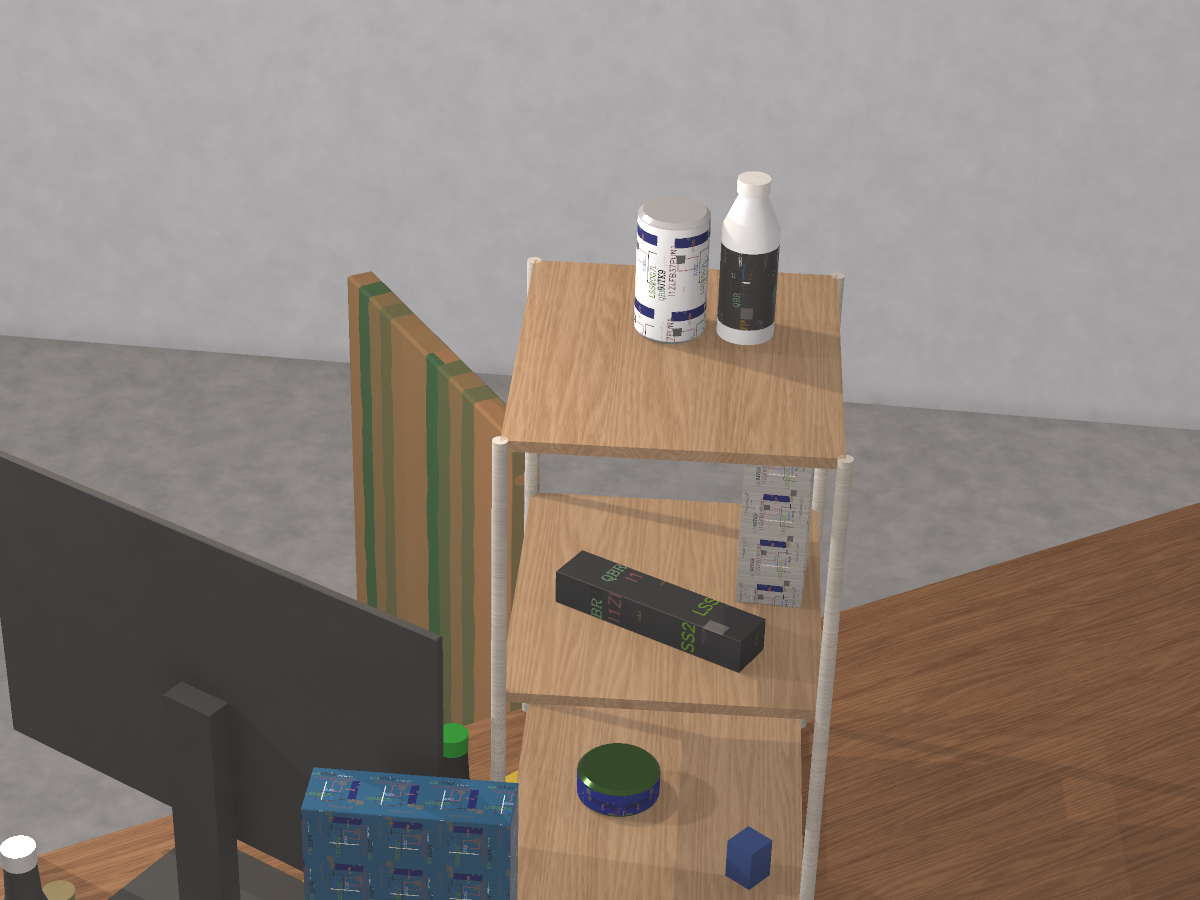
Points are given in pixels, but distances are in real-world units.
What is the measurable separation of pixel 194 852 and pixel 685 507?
60.4 cm

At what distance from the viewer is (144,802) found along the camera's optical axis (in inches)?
156.79

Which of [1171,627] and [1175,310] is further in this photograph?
[1175,310]

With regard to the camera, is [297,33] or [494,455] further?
[297,33]

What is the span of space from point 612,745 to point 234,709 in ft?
1.60

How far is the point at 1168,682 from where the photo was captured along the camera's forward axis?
276.2cm

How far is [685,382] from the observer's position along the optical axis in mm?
2208

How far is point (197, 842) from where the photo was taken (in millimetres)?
2292

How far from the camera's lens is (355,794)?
6.767 ft

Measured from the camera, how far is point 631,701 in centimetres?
224.5

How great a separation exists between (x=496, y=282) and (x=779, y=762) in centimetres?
263.3

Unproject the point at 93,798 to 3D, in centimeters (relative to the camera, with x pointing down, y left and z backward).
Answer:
(56.1, 81.5, -398.8)

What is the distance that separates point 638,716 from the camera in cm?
266.2

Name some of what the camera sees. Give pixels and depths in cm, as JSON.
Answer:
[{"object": "bottle", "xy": [749, 264], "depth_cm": 222.8}, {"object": "block", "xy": [748, 857], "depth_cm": 240.7}]

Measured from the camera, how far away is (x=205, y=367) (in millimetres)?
5217

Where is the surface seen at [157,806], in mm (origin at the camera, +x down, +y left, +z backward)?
(572, 710, -3975)

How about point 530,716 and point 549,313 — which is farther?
point 530,716

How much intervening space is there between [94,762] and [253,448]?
2.58 m
